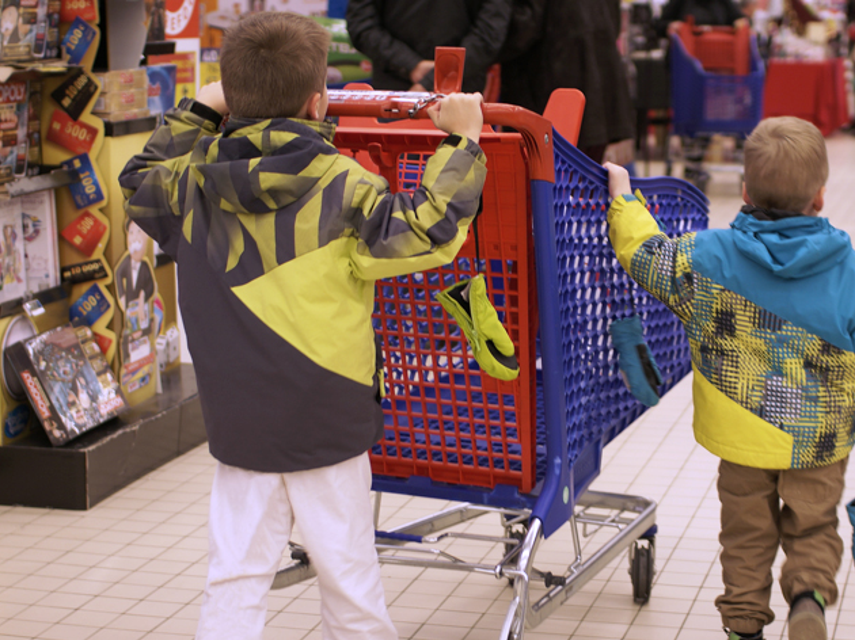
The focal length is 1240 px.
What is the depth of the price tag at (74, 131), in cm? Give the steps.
Opposite edges: (50, 123), (93, 144)
Actual size ≈ 16.7 cm
Size in the image = sqrt((93 - 50)^2 + (144 - 123)^2) = 48 px
Distance = focal length * actual size / size in the image = 1240 * 16.7 / 48 = 431.4 cm
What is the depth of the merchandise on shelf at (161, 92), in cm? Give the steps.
Opposite edges: (159, 64), (161, 115)
Actual size ≈ 20.1 cm
Size in the image = sqrt((161 - 159)^2 + (115 - 64)^2) = 51 px
Distance = focal length * actual size / size in the image = 1240 * 20.1 / 51 = 488.7 cm
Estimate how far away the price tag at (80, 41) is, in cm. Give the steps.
Opposite edges: (92, 25), (67, 63)
Actual size ≈ 15.7 cm
Size in the image = sqrt((92 - 67)^2 + (63 - 25)^2) = 45 px
Distance = focal length * actual size / size in the image = 1240 * 15.7 / 45 = 432.6 cm
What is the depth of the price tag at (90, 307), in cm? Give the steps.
Opposite edges: (72, 322), (104, 292)
Actual size ≈ 16.0 cm
Size in the image = sqrt((104 - 72)^2 + (322 - 292)^2) = 44 px
Distance = focal length * actual size / size in the image = 1240 * 16.0 / 44 = 450.9 cm
